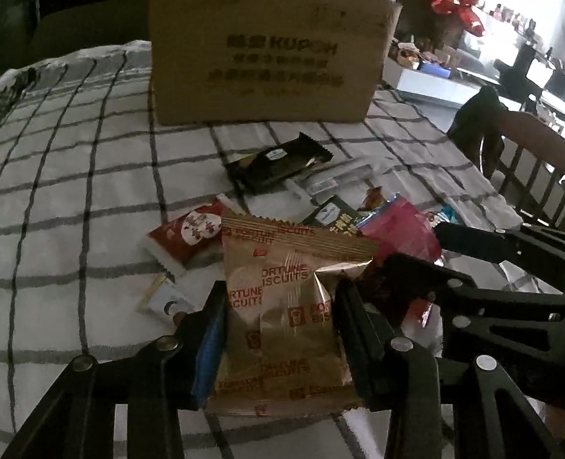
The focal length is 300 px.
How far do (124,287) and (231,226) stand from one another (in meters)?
0.09

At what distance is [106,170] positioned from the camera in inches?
8.46

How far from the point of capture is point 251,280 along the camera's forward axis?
4.19 inches

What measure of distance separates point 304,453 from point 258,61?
11.31 inches

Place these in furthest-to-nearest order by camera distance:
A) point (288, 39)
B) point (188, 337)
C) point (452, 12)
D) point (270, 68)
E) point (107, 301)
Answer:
point (452, 12), point (270, 68), point (288, 39), point (107, 301), point (188, 337)

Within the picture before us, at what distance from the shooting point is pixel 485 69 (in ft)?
7.47

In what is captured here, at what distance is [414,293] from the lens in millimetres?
130

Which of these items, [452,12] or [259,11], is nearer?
[259,11]

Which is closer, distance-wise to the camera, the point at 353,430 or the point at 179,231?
the point at 353,430

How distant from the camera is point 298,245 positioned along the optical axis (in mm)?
113

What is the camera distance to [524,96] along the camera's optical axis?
2.26 metres

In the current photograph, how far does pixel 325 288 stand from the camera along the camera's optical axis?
0.354 ft

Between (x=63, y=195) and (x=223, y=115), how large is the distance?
0.17 m

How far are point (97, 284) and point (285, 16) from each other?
248mm

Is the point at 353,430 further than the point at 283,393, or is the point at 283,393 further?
the point at 353,430

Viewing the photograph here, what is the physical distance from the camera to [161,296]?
0.15 meters

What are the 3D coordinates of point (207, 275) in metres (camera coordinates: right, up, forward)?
(-0.044, -0.028, 0.169)

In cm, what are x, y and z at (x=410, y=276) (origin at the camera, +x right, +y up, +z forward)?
(6.4, -2.4, 13.7)

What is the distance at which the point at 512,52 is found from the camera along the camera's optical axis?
210.0cm

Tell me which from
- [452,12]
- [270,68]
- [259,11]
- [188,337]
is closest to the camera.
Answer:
[188,337]

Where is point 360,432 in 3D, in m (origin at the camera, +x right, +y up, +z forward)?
(0.038, -0.102, 0.118)

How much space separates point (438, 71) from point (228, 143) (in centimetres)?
238.1

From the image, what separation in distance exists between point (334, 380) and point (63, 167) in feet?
0.88
